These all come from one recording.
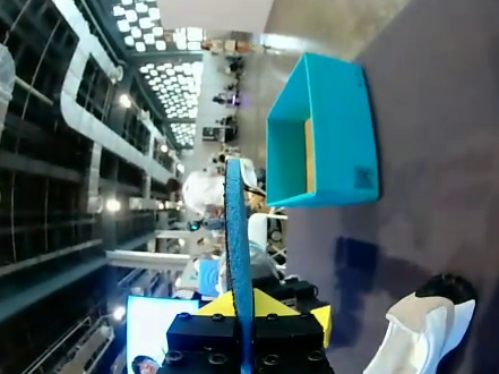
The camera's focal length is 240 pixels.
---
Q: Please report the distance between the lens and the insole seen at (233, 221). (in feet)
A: 0.3
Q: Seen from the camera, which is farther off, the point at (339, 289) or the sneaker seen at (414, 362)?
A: point at (339, 289)
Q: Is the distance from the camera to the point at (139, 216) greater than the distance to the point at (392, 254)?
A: Yep.
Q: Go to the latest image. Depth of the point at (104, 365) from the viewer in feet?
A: 14.7
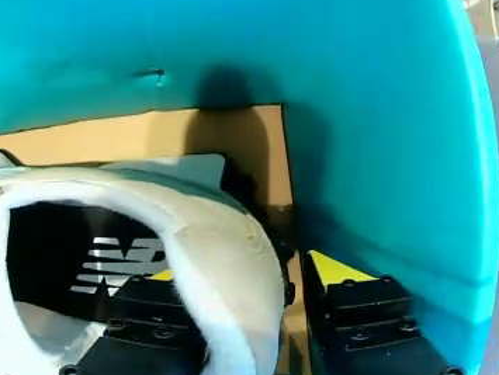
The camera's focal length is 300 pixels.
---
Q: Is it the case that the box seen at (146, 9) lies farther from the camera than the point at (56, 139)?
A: Nope.
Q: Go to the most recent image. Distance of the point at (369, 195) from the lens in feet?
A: 0.3
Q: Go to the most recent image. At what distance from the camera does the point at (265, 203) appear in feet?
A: 0.6
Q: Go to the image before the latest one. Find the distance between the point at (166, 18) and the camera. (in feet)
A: 15.5
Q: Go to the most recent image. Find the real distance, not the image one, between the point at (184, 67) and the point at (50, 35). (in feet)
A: 0.2
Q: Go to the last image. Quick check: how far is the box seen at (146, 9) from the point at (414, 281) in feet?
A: 0.4
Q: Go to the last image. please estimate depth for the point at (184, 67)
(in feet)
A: 0.4
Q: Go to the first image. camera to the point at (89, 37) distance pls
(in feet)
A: 14.1
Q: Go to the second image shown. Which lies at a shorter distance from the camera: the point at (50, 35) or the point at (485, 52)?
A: point at (50, 35)
